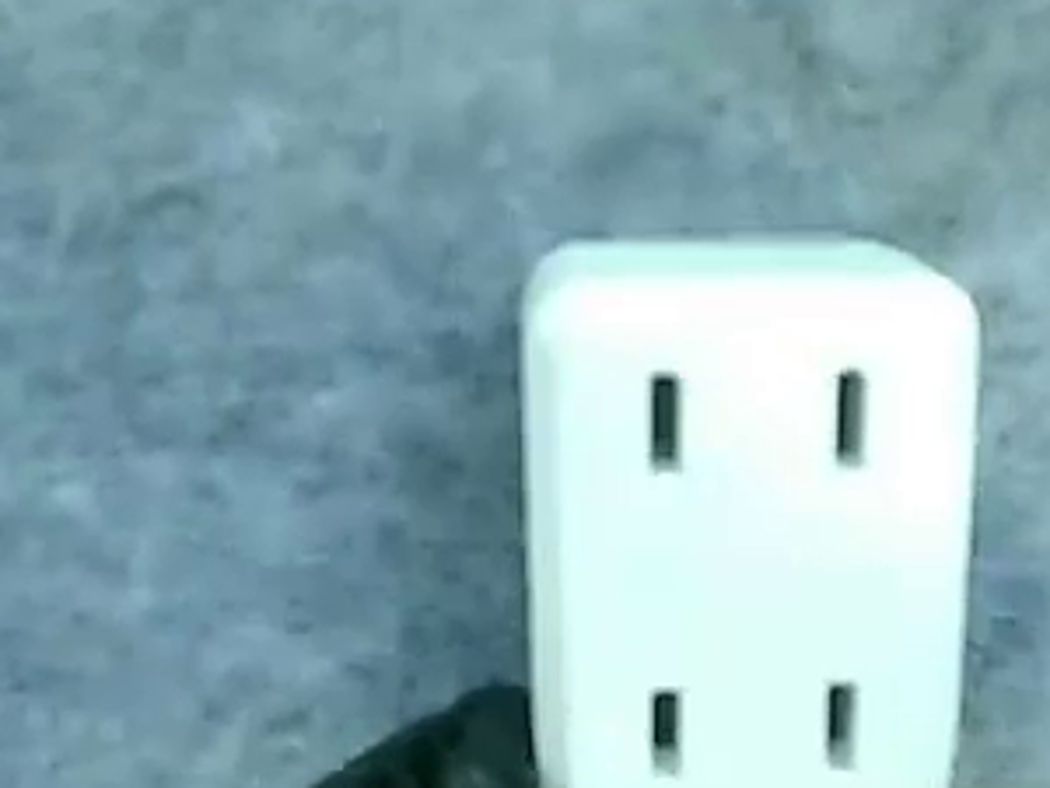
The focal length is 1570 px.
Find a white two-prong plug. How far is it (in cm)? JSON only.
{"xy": [743, 408], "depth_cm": 10.3}
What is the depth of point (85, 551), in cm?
11.8
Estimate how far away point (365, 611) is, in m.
0.122
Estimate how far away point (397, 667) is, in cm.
12.3
